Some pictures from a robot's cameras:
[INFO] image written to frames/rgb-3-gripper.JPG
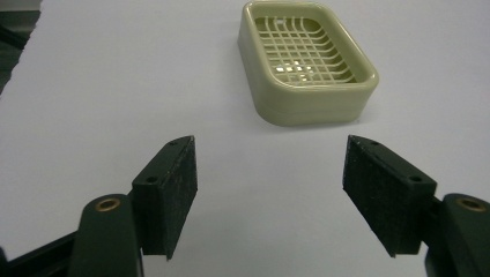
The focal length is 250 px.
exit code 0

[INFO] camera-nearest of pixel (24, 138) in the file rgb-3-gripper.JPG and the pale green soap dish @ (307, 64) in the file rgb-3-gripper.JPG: Pixel (24, 138) in the file rgb-3-gripper.JPG.
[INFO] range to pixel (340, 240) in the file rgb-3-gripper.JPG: 14 cm.
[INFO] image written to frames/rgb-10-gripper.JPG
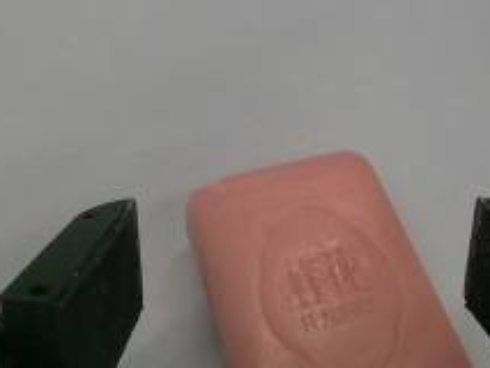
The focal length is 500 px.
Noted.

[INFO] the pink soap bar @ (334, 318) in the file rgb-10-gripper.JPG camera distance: 11 cm.
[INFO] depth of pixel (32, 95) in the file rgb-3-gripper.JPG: 17 cm.
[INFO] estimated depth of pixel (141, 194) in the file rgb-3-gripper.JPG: 7 cm.
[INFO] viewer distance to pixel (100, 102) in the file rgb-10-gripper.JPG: 18 cm.
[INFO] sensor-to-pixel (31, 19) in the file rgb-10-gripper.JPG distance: 20 cm.
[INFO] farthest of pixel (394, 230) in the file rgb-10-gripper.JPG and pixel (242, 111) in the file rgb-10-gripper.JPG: Pixel (242, 111) in the file rgb-10-gripper.JPG.
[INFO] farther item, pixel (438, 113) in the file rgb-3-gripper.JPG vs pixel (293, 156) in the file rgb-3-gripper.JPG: Pixel (438, 113) in the file rgb-3-gripper.JPG.
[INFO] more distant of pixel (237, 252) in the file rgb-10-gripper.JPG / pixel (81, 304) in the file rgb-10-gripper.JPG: Pixel (237, 252) in the file rgb-10-gripper.JPG.
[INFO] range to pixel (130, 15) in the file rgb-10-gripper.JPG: 21 cm.
